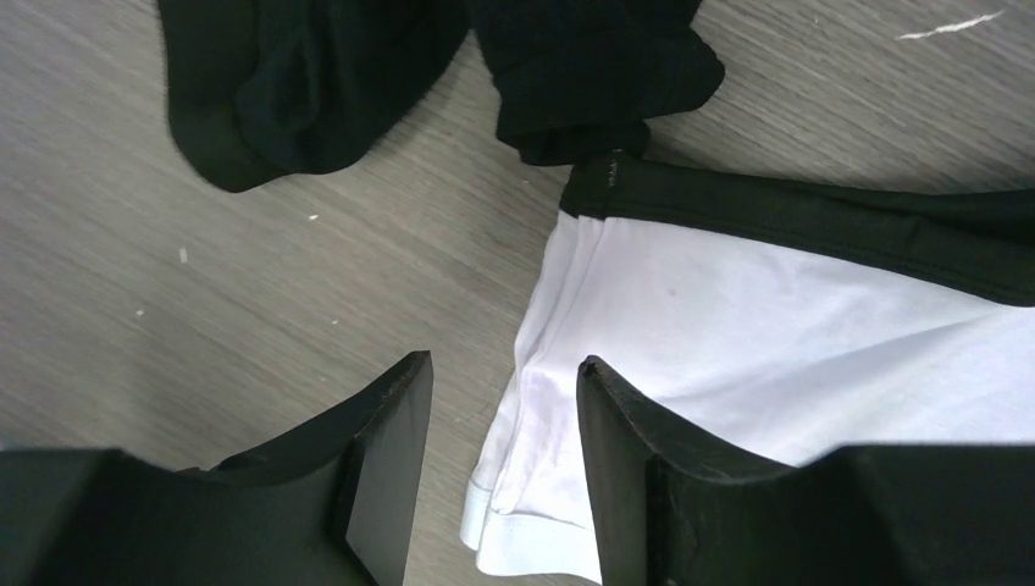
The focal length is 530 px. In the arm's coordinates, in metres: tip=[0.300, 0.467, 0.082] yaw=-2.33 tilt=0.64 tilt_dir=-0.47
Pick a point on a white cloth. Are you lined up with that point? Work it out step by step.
White cloth: pixel (807, 350)
Where the gripper would land, going straight down: (534, 307)
Error right in the picture ≈ 0.097 m
Error up in the picture ≈ -0.009 m
Picture right, in the arm's axes = (cos(yaw), sin(yaw)) = (cos(-2.33), sin(-2.33)) = (-0.688, -0.725)
Picture up, in the arm's axes = (-sin(yaw), cos(yaw)) = (0.725, -0.688)
Move = error right * picture right + error up * picture up = 0.097 * (-0.688, -0.725) + (-0.009) * (0.725, -0.688) = (-0.073, -0.064) m
New position = tip + move = (0.300, 0.467) + (-0.073, -0.064) = (0.227, 0.403) m
Length of the move = sqrt((-0.073)^2 + (-0.064)^2) = 0.097 m
Lined up (within 0.02 m)? 0.097 >= 0.02, so no
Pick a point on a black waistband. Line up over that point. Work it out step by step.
Black waistband: pixel (953, 241)
Where the gripper would land, going straight down: (534, 307)
Error right in the picture ≈ 0.126 m
Error up in the picture ≈ 0.033 m
Picture right, in the arm's axes = (cos(yaw), sin(yaw)) = (cos(-2.33), sin(-2.33)) = (-0.688, -0.725)
Picture up, in the arm's axes = (-sin(yaw), cos(yaw)) = (0.725, -0.688)
Move = error right * picture right + error up * picture up = 0.126 * (-0.688, -0.725) + 0.033 * (0.725, -0.688) = (-0.063, -0.114) m
New position = tip + move = (0.300, 0.467) + (-0.063, -0.114) = (0.237, 0.353) m
Length of the move = sqrt((-0.063)^2 + (-0.114)^2) = 0.130 m
Already lined up (within 0.02 m)? 0.130 >= 0.02, so no
